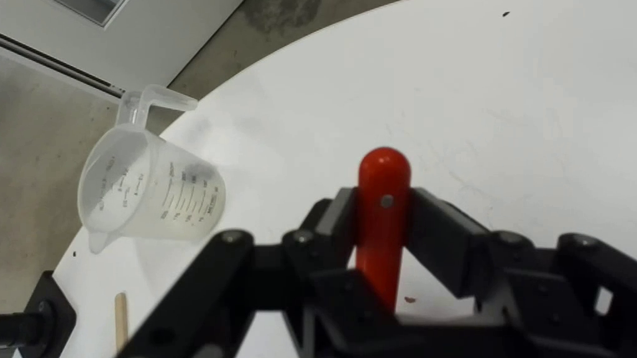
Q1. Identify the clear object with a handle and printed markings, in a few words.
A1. A plastic measuring cup

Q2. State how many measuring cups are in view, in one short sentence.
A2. There is one measuring cup.

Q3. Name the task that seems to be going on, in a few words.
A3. Gripping a red object

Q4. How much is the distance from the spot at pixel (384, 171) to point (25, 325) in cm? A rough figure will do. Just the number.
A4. 45

